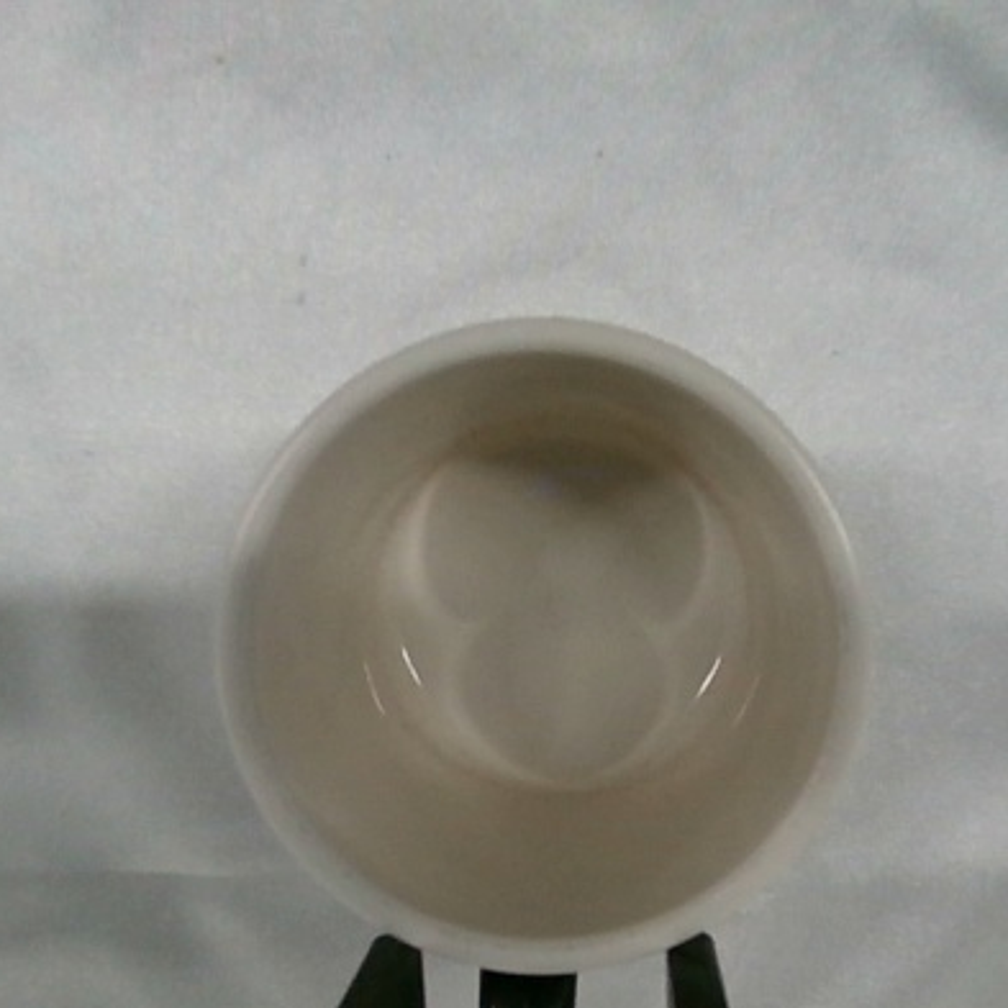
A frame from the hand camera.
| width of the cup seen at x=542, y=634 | 3.7 inches |
